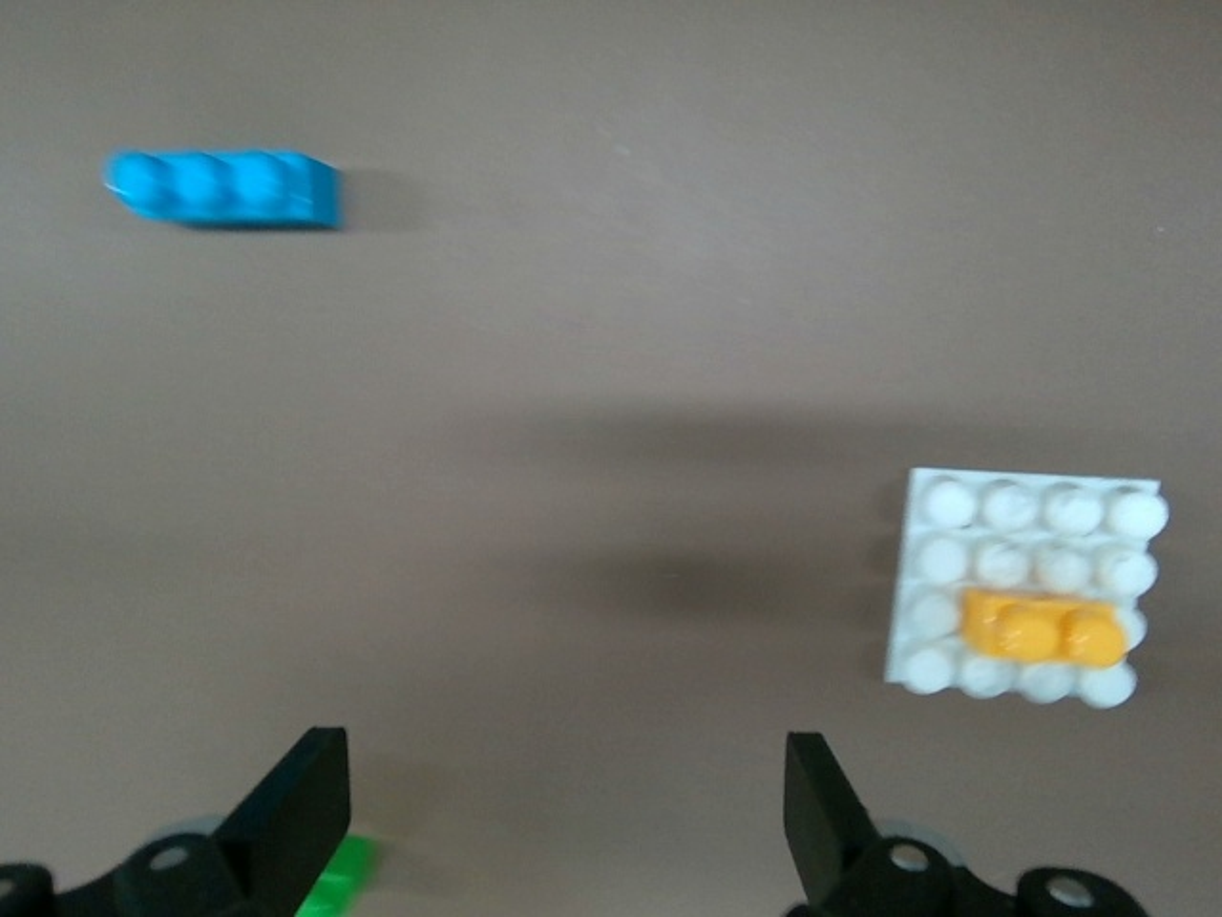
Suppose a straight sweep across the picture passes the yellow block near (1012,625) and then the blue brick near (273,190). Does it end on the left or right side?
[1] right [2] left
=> [2]
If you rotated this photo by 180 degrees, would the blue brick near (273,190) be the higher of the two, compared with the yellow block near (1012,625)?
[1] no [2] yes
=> [1]
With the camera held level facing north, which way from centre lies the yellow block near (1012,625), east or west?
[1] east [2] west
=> [1]
